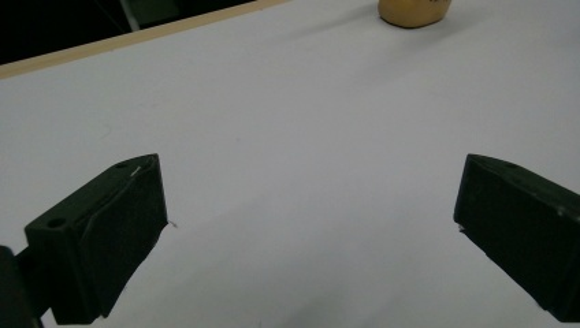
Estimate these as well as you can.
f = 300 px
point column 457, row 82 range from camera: 26.3 centimetres
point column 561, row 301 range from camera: 6.5 centimetres
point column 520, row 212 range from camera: 7.2 centimetres
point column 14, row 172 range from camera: 20.4 centimetres
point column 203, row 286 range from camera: 14.5 centimetres
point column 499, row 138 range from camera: 21.0 centimetres
